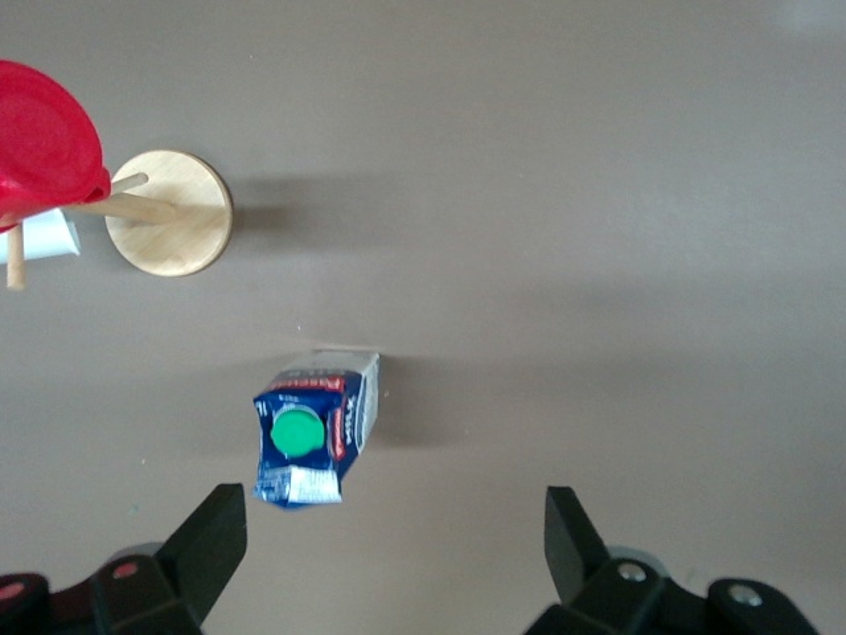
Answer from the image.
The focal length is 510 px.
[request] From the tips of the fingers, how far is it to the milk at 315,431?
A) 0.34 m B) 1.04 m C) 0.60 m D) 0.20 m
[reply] D)
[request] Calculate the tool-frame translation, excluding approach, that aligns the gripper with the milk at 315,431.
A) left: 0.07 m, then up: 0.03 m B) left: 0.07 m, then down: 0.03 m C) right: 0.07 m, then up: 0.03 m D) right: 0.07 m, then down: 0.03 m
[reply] B)
